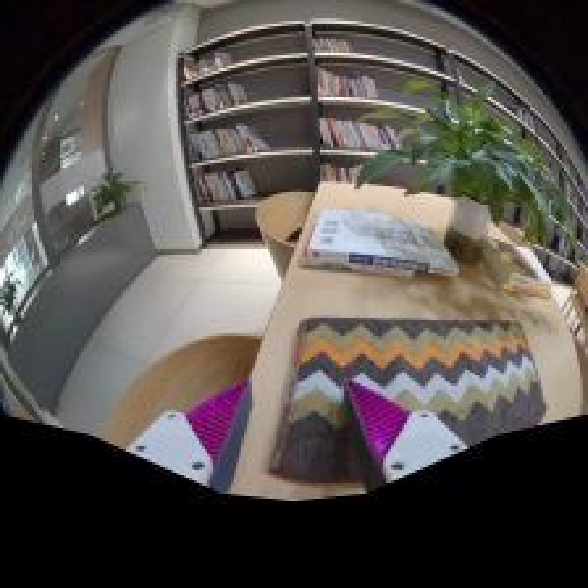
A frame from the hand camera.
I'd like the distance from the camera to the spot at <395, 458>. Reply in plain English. The range from the camera to the spot at <395, 458> is 6.4cm.
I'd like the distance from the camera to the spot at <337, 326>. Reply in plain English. The range from the camera to the spot at <337, 326> is 25.4cm.
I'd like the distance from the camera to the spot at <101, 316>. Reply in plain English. The range from the camera to the spot at <101, 316> is 135.8cm.
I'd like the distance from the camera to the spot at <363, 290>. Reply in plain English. The range from the camera to the spot at <363, 290> is 32.5cm.
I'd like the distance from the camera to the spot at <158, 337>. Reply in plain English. The range from the camera to the spot at <158, 337> is 124.9cm.
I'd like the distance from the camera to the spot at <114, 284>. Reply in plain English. The range from the camera to the spot at <114, 284> is 150.9cm.
